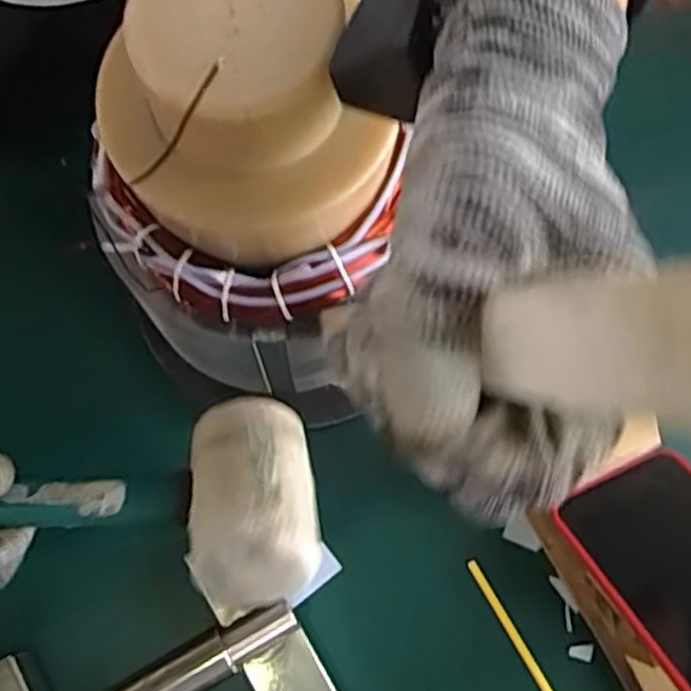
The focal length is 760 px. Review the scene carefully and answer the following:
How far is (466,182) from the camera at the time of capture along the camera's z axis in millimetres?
150

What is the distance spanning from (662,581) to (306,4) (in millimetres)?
333

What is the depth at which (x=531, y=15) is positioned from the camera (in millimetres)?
185

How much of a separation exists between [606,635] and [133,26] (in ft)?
1.246

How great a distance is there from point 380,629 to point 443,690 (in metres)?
0.048

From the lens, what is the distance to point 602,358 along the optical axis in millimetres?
103

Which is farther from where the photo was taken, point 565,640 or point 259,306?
point 565,640

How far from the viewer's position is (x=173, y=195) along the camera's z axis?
0.910 ft

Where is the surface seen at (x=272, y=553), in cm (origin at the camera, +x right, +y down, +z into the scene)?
(-2.6, 7.3, 26.6)

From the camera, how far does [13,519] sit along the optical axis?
27.8 cm

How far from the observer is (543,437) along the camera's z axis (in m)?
0.154

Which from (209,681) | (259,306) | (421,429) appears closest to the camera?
(421,429)

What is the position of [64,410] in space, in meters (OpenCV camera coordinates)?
(-0.181, 0.042, 0.488)

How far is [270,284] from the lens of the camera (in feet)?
0.993

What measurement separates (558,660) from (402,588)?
96 millimetres

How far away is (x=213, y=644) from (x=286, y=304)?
19.2cm

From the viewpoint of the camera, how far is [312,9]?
0.826ft

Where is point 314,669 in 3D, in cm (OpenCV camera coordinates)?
(-1.7, 17.3, 40.2)

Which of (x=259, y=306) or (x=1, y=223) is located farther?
(x=1, y=223)

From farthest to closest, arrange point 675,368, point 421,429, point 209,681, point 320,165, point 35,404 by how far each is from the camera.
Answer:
point 35,404 → point 209,681 → point 320,165 → point 421,429 → point 675,368

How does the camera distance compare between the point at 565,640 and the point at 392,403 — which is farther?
the point at 565,640

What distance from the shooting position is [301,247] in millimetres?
304

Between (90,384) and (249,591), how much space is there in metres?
0.261
